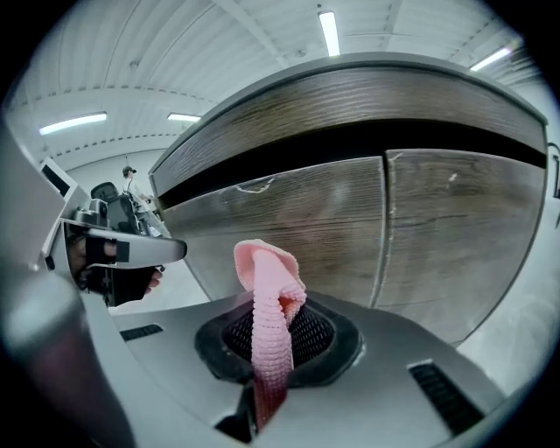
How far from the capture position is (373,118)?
0.075 meters

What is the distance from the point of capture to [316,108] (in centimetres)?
8.7

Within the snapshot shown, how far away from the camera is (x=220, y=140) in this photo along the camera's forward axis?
0.416ft

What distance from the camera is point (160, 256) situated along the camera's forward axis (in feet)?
0.370

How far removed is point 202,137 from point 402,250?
263 mm

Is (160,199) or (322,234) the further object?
(160,199)

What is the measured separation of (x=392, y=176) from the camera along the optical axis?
0.091 meters

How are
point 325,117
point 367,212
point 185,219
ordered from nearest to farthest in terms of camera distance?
point 325,117, point 367,212, point 185,219

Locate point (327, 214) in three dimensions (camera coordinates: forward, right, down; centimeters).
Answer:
(12.5, 4.6, -0.9)

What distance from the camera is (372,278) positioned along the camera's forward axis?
135 mm

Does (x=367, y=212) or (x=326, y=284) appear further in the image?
(x=326, y=284)

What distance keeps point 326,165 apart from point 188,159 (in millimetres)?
178

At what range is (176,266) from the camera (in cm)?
130.6

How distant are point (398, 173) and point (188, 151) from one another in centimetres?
24.2

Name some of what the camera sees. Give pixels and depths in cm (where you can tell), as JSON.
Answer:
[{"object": "cabinet doors", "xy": [342, 222], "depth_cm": 12.3}, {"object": "pink cloth", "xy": [265, 294]}]

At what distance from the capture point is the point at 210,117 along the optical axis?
11.9 centimetres

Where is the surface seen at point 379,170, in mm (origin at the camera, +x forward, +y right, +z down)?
(94, 85, -46)

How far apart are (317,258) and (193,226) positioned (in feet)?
0.660
